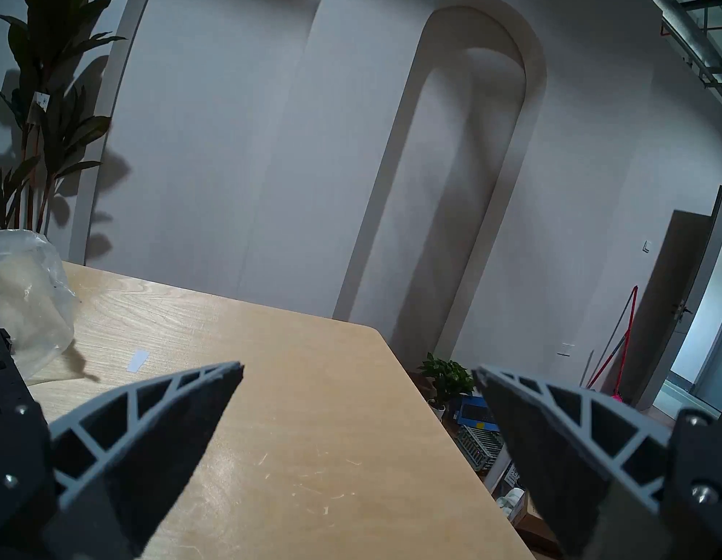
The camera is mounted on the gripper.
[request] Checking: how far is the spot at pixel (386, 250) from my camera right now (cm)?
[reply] about 204.5cm
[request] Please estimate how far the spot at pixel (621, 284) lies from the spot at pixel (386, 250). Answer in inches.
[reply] about 81.7in
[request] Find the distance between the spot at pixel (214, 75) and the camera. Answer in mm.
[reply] about 1542mm
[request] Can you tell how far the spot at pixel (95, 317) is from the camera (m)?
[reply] about 0.411m
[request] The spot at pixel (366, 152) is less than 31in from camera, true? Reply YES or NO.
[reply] NO
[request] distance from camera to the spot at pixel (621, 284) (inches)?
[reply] about 105.2in
